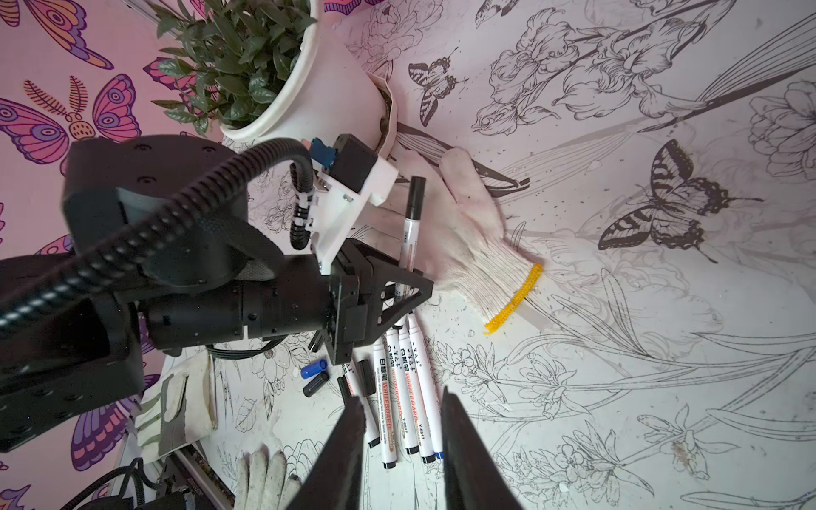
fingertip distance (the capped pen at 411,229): 16.7 centimeters
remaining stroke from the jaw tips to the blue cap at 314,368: 19.1 centimeters
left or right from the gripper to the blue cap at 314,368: Left
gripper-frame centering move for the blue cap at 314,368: Left by 10.8 centimeters, then down by 19.0 centimeters
